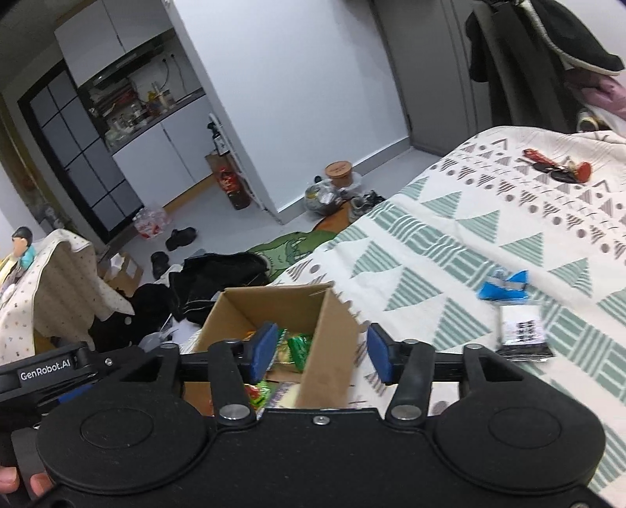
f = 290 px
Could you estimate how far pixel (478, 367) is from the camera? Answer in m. It's 0.073 m away.
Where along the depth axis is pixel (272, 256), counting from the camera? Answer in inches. Looks like 51.1 in.
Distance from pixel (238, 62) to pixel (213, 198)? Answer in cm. They're about 121.8 cm apart.
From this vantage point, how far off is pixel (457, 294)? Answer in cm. Somewhere near 33.0 cm.
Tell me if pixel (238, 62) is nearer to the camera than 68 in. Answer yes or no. yes
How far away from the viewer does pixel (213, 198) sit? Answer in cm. Roughly 206.3 cm from the viewpoint.
